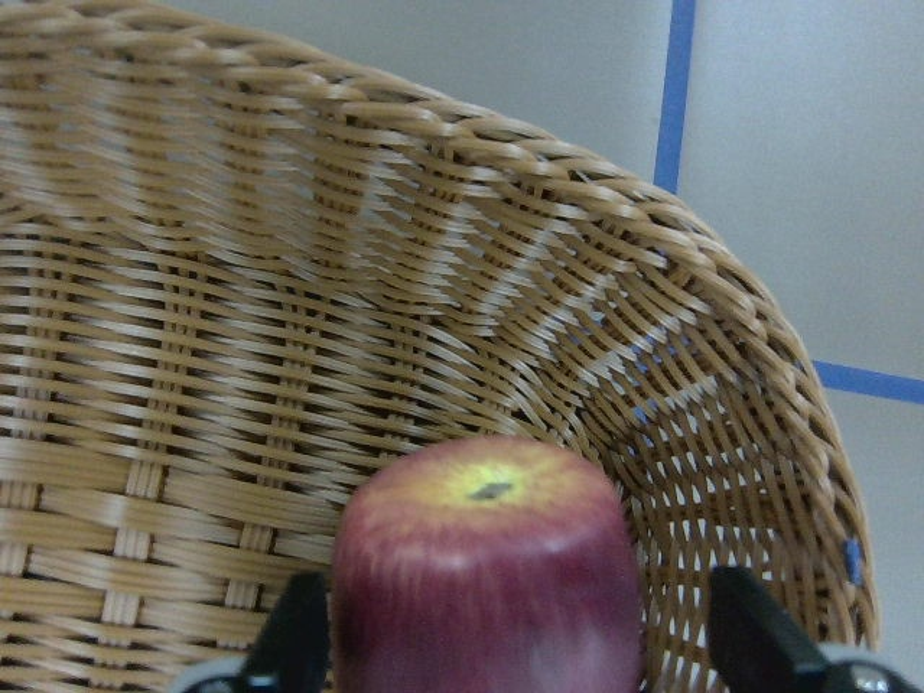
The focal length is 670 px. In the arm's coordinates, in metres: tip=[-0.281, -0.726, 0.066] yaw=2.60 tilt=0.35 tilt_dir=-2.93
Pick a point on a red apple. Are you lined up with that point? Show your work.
Red apple: at (485, 573)
Where the gripper would land: (512, 590)
Gap right in the picture ≈ -0.007 m
Gap up in the picture ≈ 0.003 m
Picture right, in the arm's axes = (cos(yaw), sin(yaw)) = (cos(2.60), sin(2.60)) = (-0.857, 0.516)
Picture up, in the arm's axes = (-sin(yaw), cos(yaw)) = (-0.516, -0.857)
Move = gap right * picture right + gap up * picture up = -0.007 * (-0.857, 0.516) + 0.003 * (-0.516, -0.857) = (0.004, -0.006) m
Target = tip + move = (-0.281, -0.726) + (0.004, -0.006) = (-0.277, -0.732) m
Length of the move = sqrt(0.004^2 + (-0.006)^2) = 0.007 m
Lined up (within 0.02 m)? 0.007 < 0.02, so yes
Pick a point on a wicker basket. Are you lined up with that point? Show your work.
Wicker basket: at (290, 267)
Where the gripper would land: (512, 590)
Gap right in the picture ≈ -0.054 m
Gap up in the picture ≈ 0.089 m
Picture right, in the arm's axes = (cos(yaw), sin(yaw)) = (cos(2.60), sin(2.60)) = (-0.857, 0.516)
Picture up, in the arm's axes = (-sin(yaw), cos(yaw)) = (-0.516, -0.857)
Move = gap right * picture right + gap up * picture up = -0.054 * (-0.857, 0.516) + 0.089 * (-0.516, -0.857) = (0.000, -0.104) m
Target = tip + move = (-0.281, -0.726) + (0.000, -0.104) = (-0.281, -0.830) m
Length of the move = sqrt(0.000^2 + (-0.104)^2) = 0.104 m
Lined up (within 0.02 m)? 0.104 >= 0.02, so no
